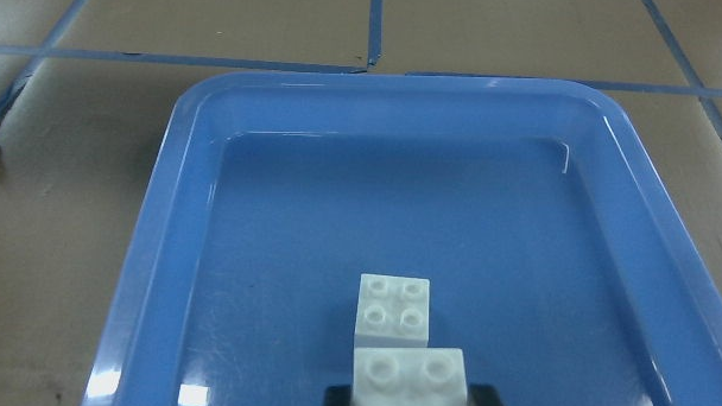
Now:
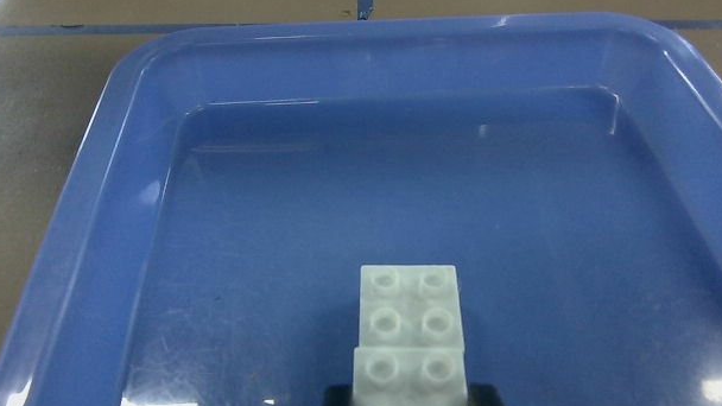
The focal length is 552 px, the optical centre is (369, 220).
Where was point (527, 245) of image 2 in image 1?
[484, 260]
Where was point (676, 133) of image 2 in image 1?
[605, 182]
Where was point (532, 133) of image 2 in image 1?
[498, 173]
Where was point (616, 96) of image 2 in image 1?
[567, 146]
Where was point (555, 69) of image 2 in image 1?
[521, 122]
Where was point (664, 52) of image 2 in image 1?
[603, 117]
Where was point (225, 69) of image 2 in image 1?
[260, 105]
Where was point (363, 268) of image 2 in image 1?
[363, 276]
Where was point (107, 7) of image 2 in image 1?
[160, 38]
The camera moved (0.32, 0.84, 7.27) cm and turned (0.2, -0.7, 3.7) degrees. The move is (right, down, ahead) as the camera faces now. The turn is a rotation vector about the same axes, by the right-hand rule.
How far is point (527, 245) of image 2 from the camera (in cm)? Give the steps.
Match in image 1: (484, 260)
Lens distortion: small
Corrected for the turn = (484, 260) rotated by (-0.2, 0.7, -3.7) degrees = (493, 254)
Shift in x = 493 - 527 = -34 px
Pixels from centre = 493 - 369 = 124 px
Depth = (focal length * move right - pixels from centre * move ahead) / shift = (552 * 0.32 - 124 * 7.27) / (-34) = (176.64 - 901.48) / (-34) = -724.84 / (-34) = 21.3 cm
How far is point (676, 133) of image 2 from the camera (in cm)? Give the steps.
Match in image 1: (605, 182)
Lens distortion: small
Corrected for the turn = (605, 182) rotated by (-0.2, 0.7, -3.7) degrees = (610, 168)
Shift in x = 610 - 676 = -66 px
Pixels from centre = 610 - 369 = 241 px
Depth = (focal length * move right - pixels from centre * move ahead) / shift = (552 * 0.32 - 241 * 7.27) / (-66) = (176.64 - 1752.07) / (-66) = -1575.43 / (-66) = 23.9 cm
